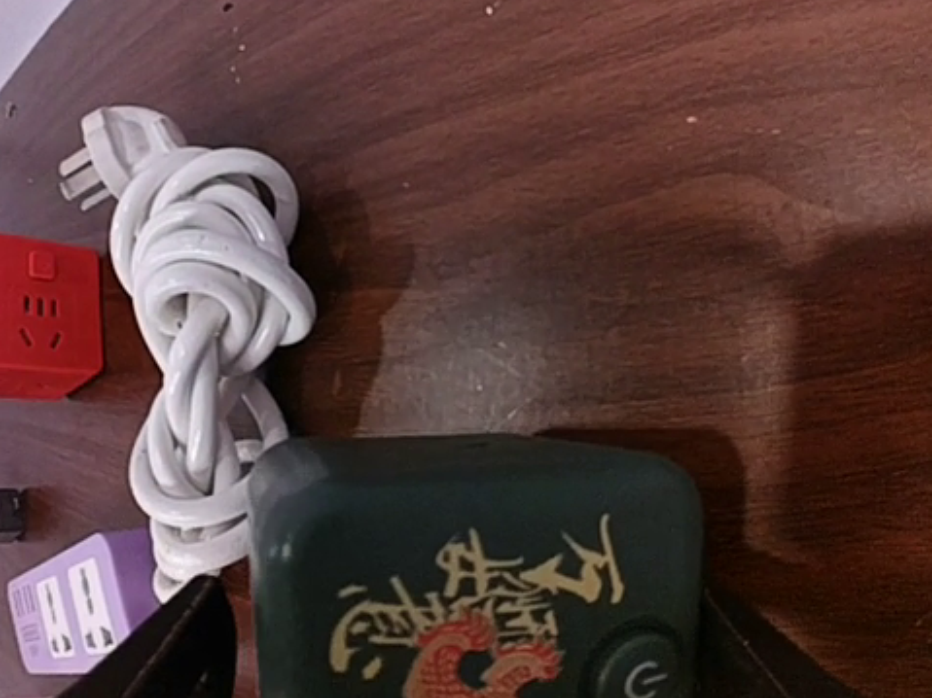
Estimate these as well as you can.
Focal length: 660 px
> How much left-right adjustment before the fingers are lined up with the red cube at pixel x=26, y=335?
0.17 m to the left.
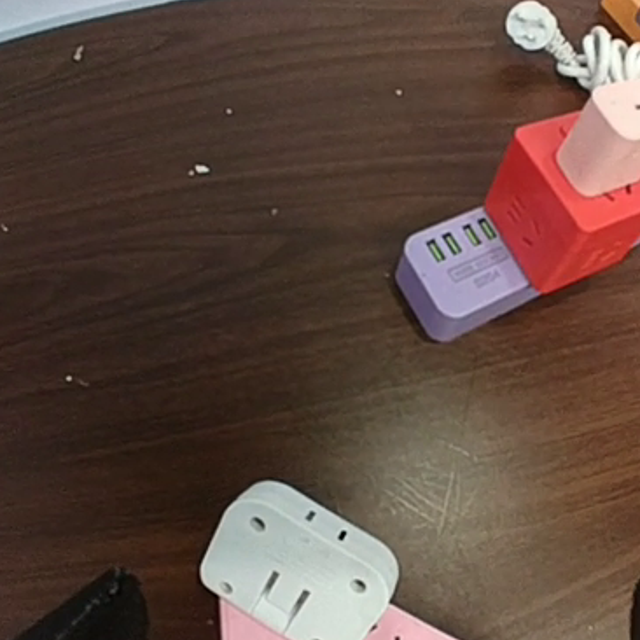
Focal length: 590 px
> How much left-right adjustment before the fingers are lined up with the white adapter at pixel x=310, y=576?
0.03 m to the left.
